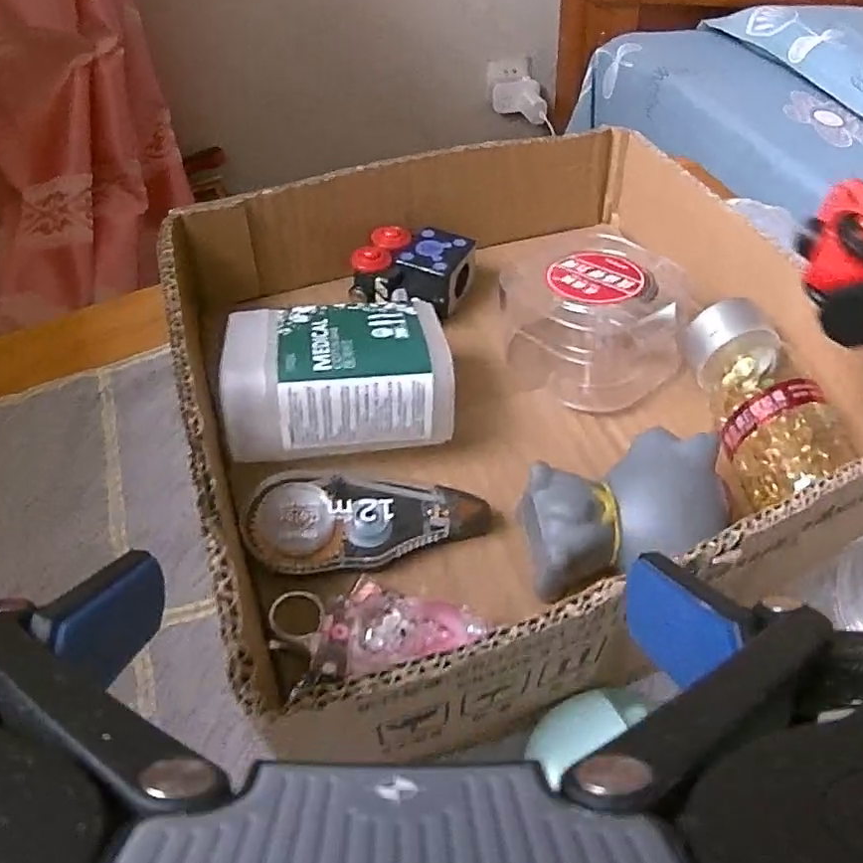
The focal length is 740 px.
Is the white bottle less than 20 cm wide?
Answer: yes
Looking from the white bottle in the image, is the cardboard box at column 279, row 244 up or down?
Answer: up
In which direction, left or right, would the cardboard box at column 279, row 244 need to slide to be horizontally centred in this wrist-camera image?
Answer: right
